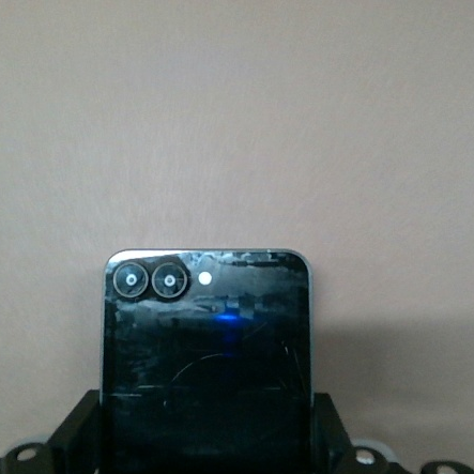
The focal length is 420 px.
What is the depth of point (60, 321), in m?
0.17
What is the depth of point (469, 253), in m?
0.17
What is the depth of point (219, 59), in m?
0.17
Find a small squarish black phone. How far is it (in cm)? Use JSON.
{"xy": [207, 393], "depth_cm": 14.0}
